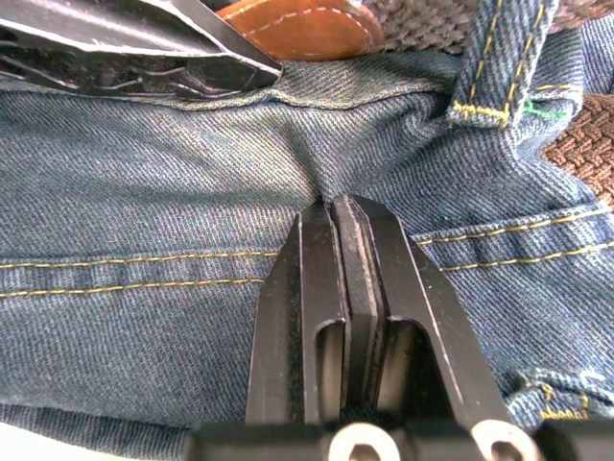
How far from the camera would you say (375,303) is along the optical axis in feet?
0.200

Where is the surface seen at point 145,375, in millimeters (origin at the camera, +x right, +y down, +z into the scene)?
(-37, 33, 84)

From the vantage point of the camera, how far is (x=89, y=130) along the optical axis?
3.68 inches

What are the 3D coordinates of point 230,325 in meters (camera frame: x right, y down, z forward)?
(-0.018, 0.023, 0.087)

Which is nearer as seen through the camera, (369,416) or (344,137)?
(369,416)

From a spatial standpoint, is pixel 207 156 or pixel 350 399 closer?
pixel 350 399

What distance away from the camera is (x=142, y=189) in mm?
95

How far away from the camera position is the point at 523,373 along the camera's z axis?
7.8cm

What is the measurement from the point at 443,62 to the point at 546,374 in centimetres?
7.4

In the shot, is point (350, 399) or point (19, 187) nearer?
point (350, 399)

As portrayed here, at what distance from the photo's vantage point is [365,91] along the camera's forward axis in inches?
3.75

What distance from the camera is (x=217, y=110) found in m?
0.096

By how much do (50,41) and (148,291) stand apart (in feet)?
0.184

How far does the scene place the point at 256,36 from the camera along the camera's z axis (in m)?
0.091

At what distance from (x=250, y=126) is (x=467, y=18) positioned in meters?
0.056

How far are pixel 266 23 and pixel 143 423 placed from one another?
0.321 feet

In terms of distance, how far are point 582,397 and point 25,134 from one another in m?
0.140

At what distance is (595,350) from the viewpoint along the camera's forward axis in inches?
3.09

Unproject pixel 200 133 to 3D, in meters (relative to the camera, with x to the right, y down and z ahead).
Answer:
(-0.027, -0.024, 0.096)

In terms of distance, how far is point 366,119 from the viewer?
9.5cm
